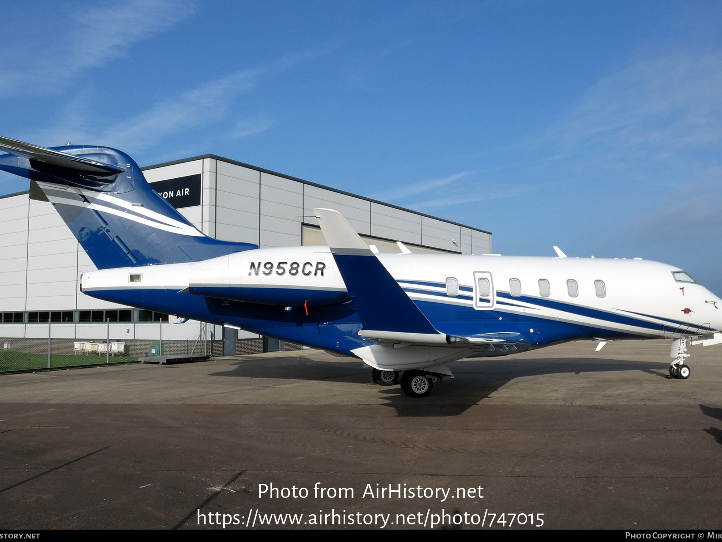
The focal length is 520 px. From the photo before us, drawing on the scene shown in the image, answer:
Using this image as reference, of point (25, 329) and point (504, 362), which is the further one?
point (25, 329)

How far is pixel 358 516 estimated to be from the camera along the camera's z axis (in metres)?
5.04

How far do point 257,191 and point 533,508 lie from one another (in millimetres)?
22392

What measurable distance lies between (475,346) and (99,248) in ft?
31.1

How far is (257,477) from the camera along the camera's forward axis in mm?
6356

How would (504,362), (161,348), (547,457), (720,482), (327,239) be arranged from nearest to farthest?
(720,482), (547,457), (327,239), (504,362), (161,348)

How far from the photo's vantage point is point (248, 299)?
12443 millimetres

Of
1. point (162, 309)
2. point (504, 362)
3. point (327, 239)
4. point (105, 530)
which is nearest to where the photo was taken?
point (105, 530)

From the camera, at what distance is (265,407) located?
36.6 feet

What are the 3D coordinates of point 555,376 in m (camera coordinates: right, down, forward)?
(5.59, 3.04, 14.77)

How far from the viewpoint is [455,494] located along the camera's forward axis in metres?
5.58

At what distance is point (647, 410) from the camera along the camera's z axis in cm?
975

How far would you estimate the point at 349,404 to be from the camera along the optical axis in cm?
1130

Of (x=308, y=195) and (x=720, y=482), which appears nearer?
(x=720, y=482)

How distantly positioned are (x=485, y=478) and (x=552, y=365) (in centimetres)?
1298

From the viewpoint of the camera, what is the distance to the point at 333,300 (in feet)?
40.4

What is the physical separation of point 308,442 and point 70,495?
3290 mm

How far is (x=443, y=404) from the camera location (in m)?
11.0

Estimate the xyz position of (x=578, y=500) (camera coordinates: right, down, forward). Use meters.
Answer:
(2.24, 2.36, 5.26)

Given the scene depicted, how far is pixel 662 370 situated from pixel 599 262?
4.90 metres

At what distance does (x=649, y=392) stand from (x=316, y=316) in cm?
797

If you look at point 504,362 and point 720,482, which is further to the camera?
point 504,362

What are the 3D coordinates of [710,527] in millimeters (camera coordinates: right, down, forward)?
(3115, 2283, 4548)
